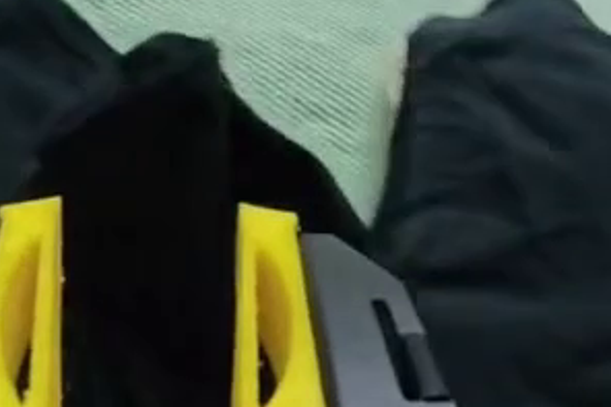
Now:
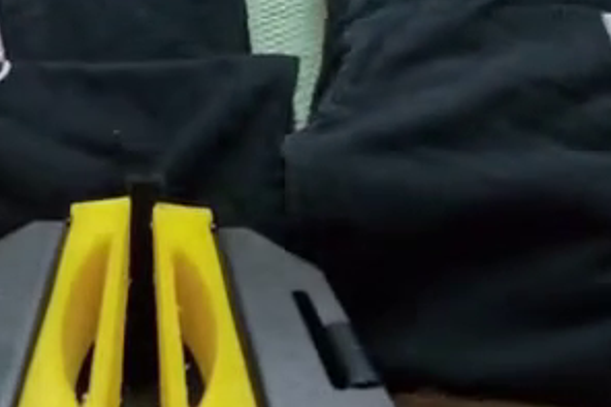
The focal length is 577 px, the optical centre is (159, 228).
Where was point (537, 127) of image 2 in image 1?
[543, 389]
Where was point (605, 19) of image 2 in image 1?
out of view
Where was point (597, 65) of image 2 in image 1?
out of view
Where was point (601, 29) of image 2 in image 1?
out of view
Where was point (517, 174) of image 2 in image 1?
out of view
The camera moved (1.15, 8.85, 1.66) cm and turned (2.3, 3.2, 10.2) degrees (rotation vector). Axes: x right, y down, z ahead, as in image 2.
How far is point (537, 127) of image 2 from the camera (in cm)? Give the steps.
In image 1: (543, 389)
Lens distortion: too large to triangulate
Depth ≈ 20.0 cm
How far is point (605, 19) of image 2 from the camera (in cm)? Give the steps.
In image 1: out of view, so can't triangulate
Depth ≈ 22.0 cm
